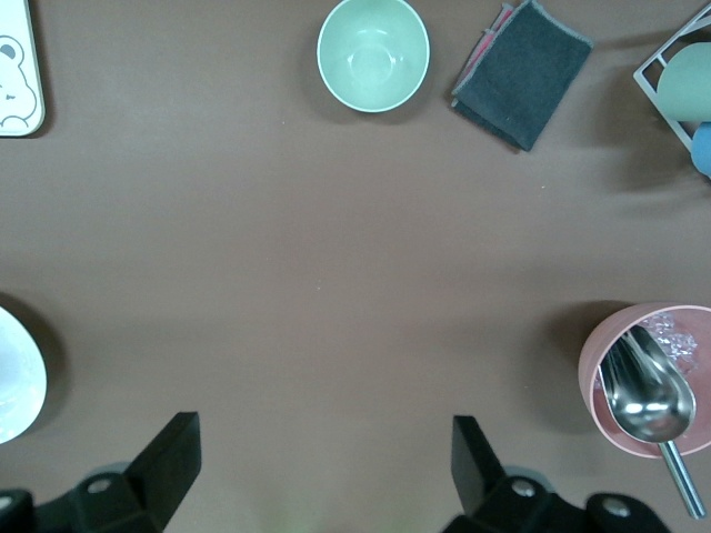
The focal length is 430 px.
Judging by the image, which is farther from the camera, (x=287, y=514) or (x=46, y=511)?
(x=287, y=514)

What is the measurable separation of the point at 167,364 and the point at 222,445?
144 mm

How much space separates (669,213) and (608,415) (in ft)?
0.888

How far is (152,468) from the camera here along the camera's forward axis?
0.116m

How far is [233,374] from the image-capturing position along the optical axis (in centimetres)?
59.4

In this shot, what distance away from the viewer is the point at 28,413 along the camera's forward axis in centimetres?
57.5

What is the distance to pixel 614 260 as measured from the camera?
56.3 centimetres

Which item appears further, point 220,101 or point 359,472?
point 359,472

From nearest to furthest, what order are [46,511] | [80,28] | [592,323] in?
[46,511] → [80,28] → [592,323]

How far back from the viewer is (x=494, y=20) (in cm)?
50.0

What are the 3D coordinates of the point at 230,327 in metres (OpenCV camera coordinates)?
(-0.172, 0.079, 0.579)

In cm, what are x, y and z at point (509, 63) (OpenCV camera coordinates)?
(17.4, -23.6, 49.3)

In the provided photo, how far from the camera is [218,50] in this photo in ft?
1.654

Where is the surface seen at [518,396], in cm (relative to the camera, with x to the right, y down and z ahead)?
(22.6, 18.2, 60.4)

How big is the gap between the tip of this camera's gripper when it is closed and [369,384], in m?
0.448

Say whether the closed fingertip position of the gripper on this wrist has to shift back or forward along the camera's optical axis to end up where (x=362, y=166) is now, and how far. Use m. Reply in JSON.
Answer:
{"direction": "forward", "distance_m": 0.370}

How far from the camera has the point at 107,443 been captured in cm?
61.7

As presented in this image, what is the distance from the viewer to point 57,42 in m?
0.502

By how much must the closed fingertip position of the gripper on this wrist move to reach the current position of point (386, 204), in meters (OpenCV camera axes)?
(0.046, -0.140, 0.381)

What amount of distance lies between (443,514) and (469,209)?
459mm

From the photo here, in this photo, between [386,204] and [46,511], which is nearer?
[46,511]

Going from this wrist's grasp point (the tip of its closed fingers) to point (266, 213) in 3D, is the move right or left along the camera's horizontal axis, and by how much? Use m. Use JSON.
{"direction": "left", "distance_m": 0.106}

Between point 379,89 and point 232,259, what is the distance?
0.279 m

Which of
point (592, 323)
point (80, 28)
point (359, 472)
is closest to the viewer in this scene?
point (80, 28)

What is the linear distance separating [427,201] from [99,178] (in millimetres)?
413

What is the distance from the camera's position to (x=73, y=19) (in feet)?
1.630

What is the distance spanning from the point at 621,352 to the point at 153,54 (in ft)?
2.205
